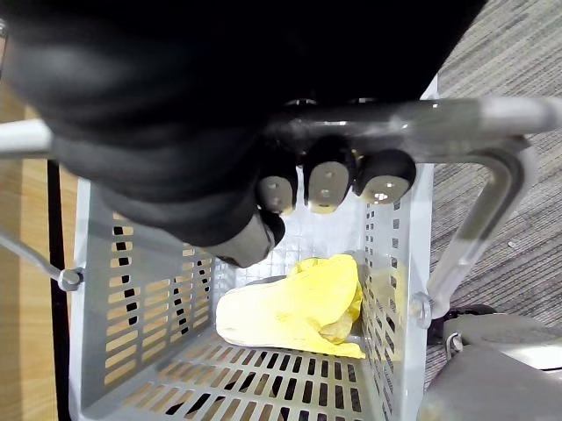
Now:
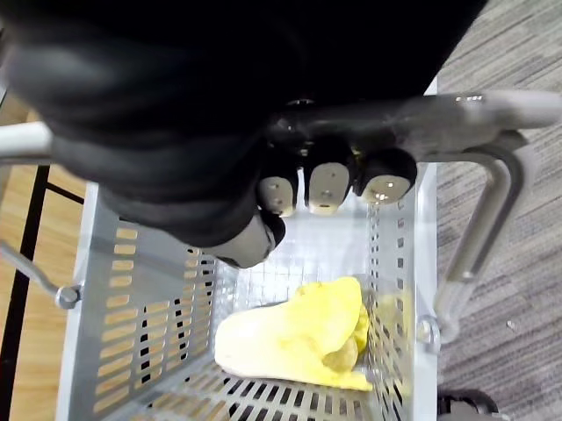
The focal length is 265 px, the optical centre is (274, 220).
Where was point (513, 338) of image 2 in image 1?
[514, 257]
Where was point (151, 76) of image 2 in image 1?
on the gripper
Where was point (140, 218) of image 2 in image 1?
on the gripper
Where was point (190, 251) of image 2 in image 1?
hidden
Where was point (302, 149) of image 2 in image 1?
on the gripper
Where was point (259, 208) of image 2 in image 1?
on the gripper
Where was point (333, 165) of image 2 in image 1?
on the gripper
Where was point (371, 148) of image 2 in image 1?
on the gripper
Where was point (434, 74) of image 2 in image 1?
on the gripper
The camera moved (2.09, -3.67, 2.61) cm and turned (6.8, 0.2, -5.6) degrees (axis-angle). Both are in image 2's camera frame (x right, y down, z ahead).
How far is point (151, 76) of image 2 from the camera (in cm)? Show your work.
Match in image 1: it moves with the camera, so can't triangulate
Depth ≈ 4.3 cm
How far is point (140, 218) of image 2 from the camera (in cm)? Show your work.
Match in image 1: it moves with the camera, so can't triangulate
Depth ≈ 6.9 cm
